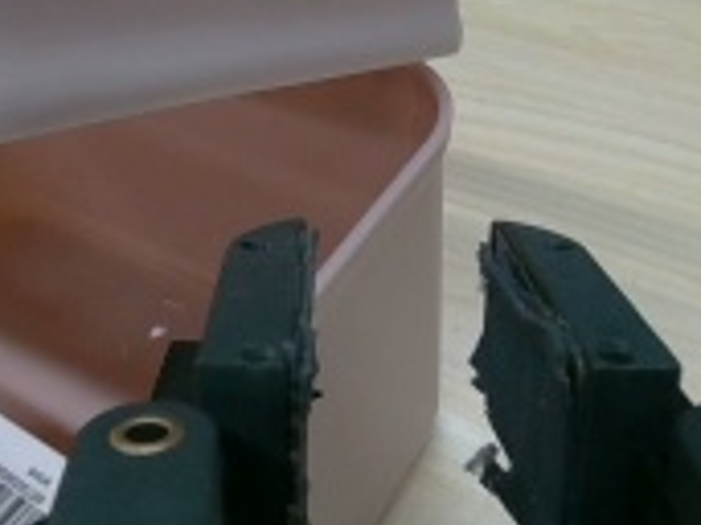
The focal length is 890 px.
Looking at the spot at pixel x=428, y=125 and the spot at pixel x=420, y=453, the camera sits closer to the spot at pixel x=428, y=125.
Looking through the camera, the spot at pixel x=514, y=207 is about 35 centimetres away.
From the viewpoint of this photo, the spot at pixel x=612, y=354 is 7 centimetres away.
Between the spot at pixel x=235, y=379 and the spot at pixel x=420, y=453, the distance is 21 centimetres.
